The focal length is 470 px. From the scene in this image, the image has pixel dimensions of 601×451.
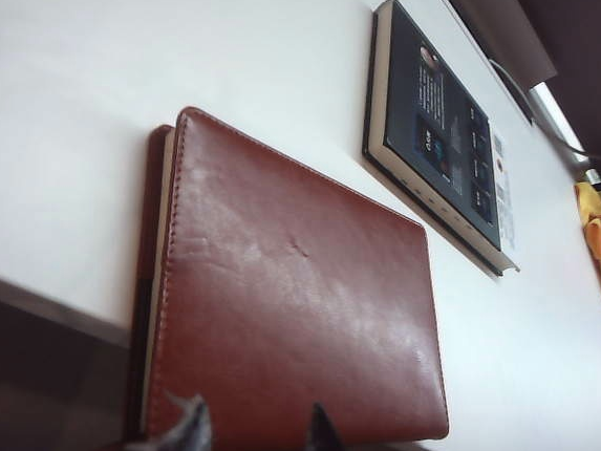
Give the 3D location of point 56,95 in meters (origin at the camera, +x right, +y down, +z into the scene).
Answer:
(-0.099, -0.053, 0.196)

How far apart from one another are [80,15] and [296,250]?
14.7 cm

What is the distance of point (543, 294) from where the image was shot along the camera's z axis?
605mm

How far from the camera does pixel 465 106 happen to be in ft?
1.638

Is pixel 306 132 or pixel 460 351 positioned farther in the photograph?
pixel 460 351

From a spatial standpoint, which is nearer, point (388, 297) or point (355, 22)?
point (388, 297)

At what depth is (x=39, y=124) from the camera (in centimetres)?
18.8

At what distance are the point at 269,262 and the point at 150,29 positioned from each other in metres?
0.132

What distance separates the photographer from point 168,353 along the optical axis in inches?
6.99

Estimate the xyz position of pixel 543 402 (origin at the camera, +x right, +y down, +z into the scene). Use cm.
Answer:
(26.0, 18.9, 50.8)

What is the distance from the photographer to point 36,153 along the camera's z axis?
18.4cm

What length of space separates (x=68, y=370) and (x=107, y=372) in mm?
73

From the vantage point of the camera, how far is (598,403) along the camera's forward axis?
66.1 cm

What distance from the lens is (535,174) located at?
0.738m

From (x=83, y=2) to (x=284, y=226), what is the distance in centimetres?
13.8

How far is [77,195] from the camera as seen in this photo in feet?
0.626

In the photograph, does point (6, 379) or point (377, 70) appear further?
point (6, 379)

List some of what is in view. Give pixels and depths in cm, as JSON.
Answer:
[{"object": "black book", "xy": [442, 134], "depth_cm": 43.1}]
